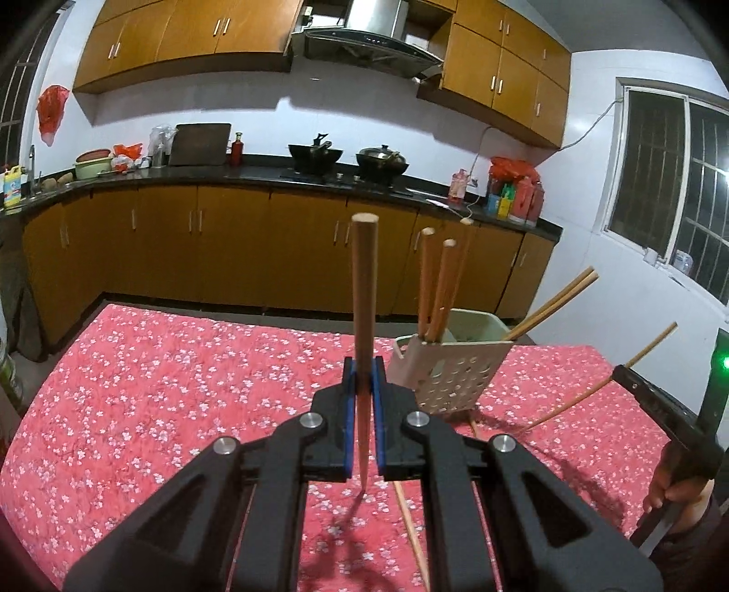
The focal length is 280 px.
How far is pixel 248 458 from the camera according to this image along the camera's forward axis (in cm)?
6.8

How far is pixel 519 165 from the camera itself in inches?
70.00

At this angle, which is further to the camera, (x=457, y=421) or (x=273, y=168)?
(x=273, y=168)

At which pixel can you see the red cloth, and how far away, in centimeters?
(159, 387), 27.7 centimeters

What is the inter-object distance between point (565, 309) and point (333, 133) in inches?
78.98

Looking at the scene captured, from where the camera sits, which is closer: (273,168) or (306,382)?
(306,382)

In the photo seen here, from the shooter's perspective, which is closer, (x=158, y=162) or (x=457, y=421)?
(x=457, y=421)

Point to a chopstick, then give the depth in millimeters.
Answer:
(364, 290), 88 millimeters

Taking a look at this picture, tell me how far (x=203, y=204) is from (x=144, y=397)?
119.8cm

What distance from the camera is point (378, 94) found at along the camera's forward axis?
1.536 meters

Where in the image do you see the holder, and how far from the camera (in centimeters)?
(448, 368), 27.7 centimeters

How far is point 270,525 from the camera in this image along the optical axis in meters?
0.042

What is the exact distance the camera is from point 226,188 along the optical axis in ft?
3.803

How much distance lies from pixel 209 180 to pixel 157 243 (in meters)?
0.462

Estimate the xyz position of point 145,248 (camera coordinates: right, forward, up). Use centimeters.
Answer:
(-119.8, 117.9, 26.5)

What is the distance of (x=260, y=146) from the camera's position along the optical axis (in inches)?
61.49

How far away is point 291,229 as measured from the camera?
1333mm

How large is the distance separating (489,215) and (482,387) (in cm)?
157.1

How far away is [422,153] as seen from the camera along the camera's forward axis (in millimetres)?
1793

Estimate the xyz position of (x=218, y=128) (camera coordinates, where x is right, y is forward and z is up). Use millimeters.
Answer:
(-943, 1402, 1102)
